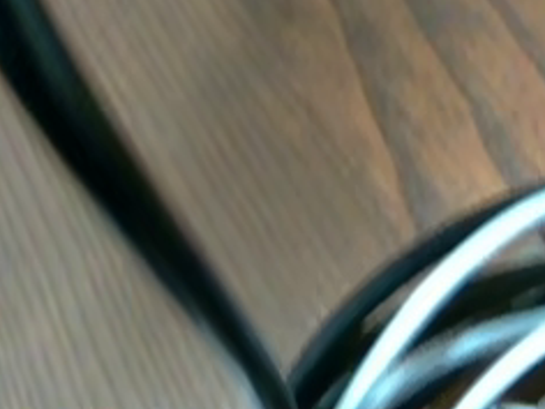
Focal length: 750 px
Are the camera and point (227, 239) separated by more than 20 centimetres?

Nope.

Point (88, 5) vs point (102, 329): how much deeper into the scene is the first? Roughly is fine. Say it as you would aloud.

Three centimetres.

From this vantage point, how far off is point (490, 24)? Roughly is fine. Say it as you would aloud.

Fifteen centimetres.

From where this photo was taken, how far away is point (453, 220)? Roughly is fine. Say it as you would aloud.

Fourteen centimetres.

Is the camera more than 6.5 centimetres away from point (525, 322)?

Yep.

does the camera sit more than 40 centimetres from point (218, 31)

Nope.

